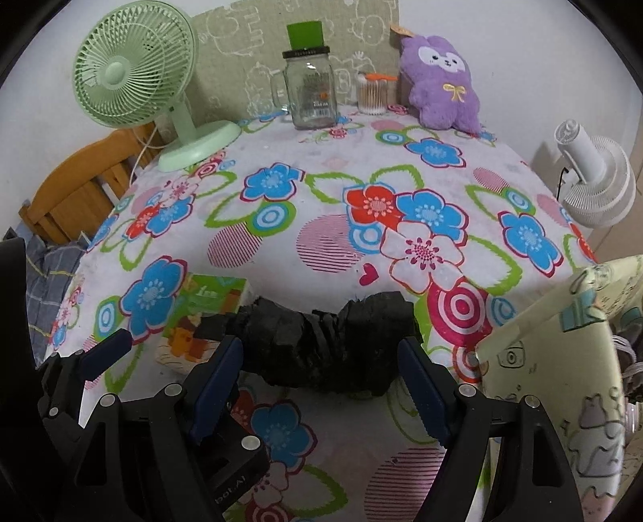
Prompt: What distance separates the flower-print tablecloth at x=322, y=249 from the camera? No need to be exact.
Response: 20 cm

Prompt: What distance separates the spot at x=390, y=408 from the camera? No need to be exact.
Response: 12 cm

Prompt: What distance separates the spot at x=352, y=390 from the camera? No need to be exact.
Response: 13 cm

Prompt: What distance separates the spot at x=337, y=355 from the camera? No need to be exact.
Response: 12 cm

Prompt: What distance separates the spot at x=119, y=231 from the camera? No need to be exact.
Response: 27 cm

